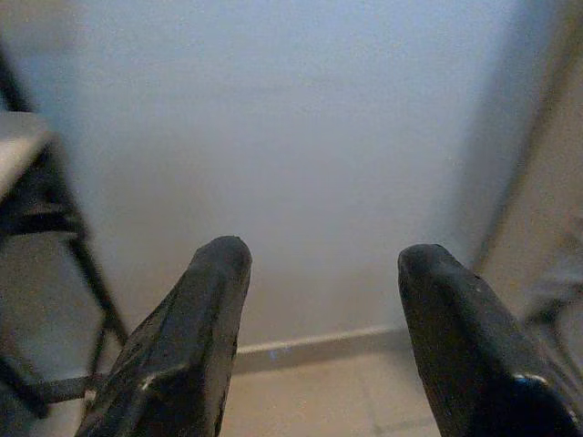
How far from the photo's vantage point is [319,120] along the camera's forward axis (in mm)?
513

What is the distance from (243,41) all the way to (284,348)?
2.114ft

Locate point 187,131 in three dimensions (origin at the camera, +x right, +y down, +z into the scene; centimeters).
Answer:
(-14.4, -11.6, 48.7)

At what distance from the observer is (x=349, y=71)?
476mm

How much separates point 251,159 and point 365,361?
589mm

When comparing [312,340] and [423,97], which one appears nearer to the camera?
[423,97]

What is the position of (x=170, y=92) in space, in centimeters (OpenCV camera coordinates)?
(-15.4, -15.5, 45.0)

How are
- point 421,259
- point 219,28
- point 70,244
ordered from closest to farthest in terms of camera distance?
point 421,259
point 219,28
point 70,244

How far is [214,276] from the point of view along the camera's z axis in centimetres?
7.4

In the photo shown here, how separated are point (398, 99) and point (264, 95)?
0.19 meters

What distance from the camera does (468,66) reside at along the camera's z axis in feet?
1.65

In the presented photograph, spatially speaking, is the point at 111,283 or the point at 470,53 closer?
the point at 470,53

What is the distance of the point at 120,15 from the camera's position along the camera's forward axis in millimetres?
390

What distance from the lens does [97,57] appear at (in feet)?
1.35

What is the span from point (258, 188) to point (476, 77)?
1.150 feet

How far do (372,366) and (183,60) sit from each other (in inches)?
29.59

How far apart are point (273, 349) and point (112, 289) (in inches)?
14.50

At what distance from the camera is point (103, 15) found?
0.39 meters

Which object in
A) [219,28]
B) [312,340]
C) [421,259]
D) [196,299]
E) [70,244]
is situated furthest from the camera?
[312,340]

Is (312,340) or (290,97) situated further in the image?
(312,340)

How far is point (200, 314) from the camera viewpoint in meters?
0.07

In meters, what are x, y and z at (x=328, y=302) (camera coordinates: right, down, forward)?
(0.068, 0.176, 0.782)

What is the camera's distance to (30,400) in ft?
2.62
